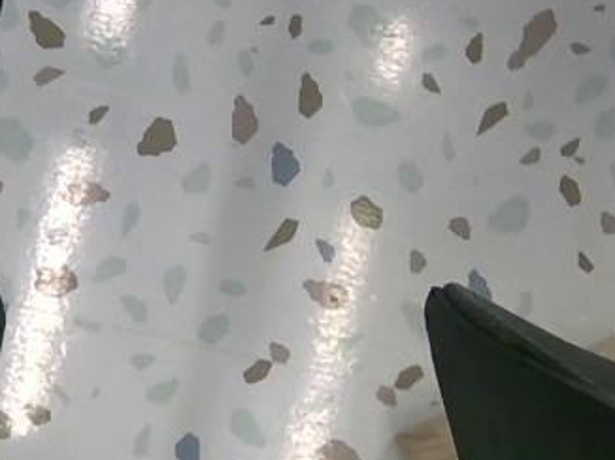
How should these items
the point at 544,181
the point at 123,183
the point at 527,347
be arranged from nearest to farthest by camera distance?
the point at 527,347 < the point at 123,183 < the point at 544,181

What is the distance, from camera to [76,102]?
31.8cm

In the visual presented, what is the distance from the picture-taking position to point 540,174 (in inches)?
13.45

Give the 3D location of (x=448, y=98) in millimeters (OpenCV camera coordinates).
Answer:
(61, -58, 336)

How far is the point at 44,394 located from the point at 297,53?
188 millimetres

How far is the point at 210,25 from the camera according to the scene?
32.4cm

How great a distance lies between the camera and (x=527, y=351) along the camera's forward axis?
10.9 cm

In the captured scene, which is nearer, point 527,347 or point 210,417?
point 527,347

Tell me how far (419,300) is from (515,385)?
22.8 cm

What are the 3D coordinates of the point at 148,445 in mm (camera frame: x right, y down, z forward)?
(-71, 96, 326)

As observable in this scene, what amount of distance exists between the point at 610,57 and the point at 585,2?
0.03 metres

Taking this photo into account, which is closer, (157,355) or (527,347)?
(527,347)

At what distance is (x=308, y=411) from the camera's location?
1.093ft

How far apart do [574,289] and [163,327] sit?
18.3cm

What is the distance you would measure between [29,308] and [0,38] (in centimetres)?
12.1

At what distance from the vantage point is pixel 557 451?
0.320ft

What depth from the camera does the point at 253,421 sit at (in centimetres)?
33.1

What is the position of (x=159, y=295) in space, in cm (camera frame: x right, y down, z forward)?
(-6.6, 2.9, 32.4)

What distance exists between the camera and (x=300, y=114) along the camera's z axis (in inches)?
12.96

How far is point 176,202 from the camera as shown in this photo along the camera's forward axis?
1.063 feet

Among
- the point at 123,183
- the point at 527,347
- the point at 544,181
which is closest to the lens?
the point at 527,347

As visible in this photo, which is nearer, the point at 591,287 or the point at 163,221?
the point at 163,221

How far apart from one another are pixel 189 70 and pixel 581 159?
0.584ft
